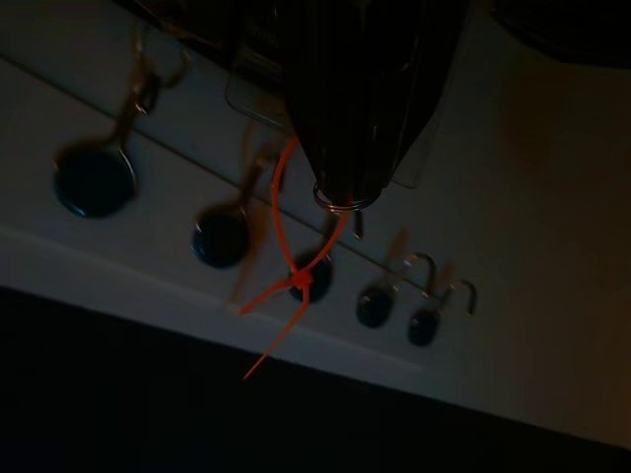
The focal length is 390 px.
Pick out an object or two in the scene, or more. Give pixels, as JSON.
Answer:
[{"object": "small metal ring", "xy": [336, 203]}]

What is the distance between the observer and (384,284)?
0.755 ft

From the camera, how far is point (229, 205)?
0.552ft

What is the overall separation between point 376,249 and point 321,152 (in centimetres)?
14.2

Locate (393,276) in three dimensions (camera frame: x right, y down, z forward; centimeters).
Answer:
(4.6, 2.1, 23.3)

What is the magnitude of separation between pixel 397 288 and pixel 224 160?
13.1 cm

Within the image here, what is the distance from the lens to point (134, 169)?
0.479ft

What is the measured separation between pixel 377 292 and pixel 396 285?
0.050 feet

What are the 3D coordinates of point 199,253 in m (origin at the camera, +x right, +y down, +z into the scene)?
(-0.050, 0.005, 0.168)

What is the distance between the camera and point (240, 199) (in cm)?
17.0

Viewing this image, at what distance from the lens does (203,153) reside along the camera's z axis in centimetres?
15.7

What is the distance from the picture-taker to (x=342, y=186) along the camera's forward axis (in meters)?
0.099

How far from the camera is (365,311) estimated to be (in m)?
0.228

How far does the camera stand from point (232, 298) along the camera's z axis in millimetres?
181
